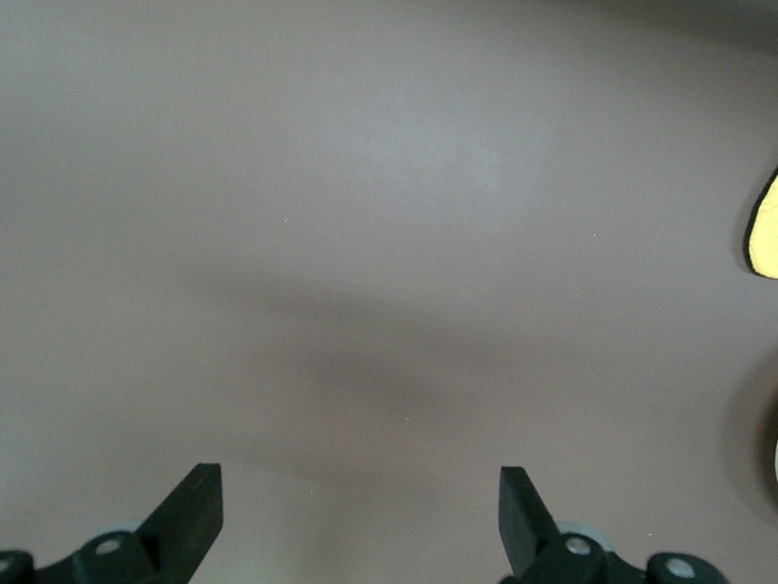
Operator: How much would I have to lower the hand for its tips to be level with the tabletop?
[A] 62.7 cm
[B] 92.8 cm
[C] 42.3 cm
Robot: C
